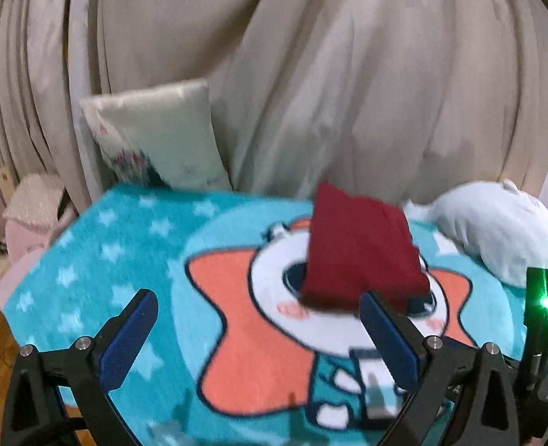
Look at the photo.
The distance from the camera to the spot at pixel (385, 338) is 8.4 centimeters.
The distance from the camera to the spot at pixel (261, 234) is 44.3 centimeters.
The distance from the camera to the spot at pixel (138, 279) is 33.4 centimeters.
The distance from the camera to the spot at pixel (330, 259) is 32.8 centimeters.
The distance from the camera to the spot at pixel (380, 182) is 50.9 centimeters.
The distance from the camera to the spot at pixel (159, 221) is 45.2 centimeters.
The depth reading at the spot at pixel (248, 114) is 45.0 centimeters.
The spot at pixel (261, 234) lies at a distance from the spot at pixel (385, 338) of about 36.7 centimeters.
